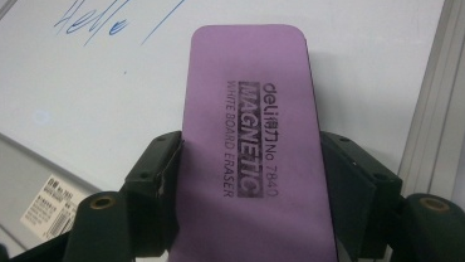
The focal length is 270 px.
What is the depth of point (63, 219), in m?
0.151
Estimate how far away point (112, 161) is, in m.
0.169
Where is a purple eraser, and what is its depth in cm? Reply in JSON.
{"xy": [251, 158], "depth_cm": 8.6}
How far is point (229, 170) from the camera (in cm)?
8.6
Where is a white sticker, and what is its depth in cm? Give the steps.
Position in the image: (53, 205)
Edge pixels: (37, 234), (71, 185)
Size in pixels = √((71 − 37)² + (234 − 185)²) = 60 px
Physical size ≈ 3.3 cm
Distance = focal length × physical size / size in pixels = 270 × 3.3 / 60 = 14.8 cm
